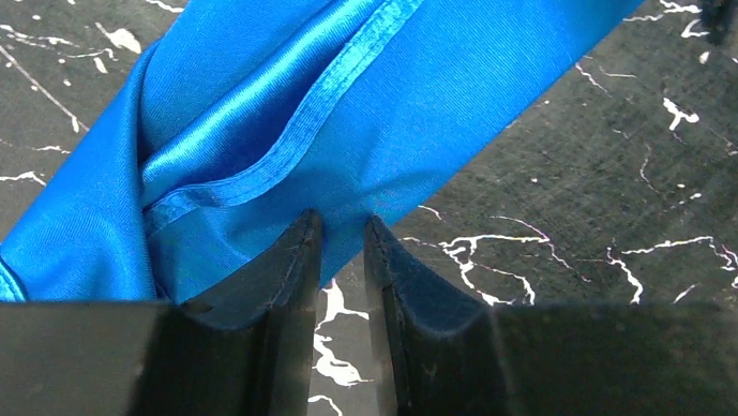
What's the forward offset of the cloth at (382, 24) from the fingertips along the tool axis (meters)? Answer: 0.027
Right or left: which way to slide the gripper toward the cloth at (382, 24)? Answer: right
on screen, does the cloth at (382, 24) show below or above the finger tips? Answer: above
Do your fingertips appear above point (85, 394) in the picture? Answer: yes
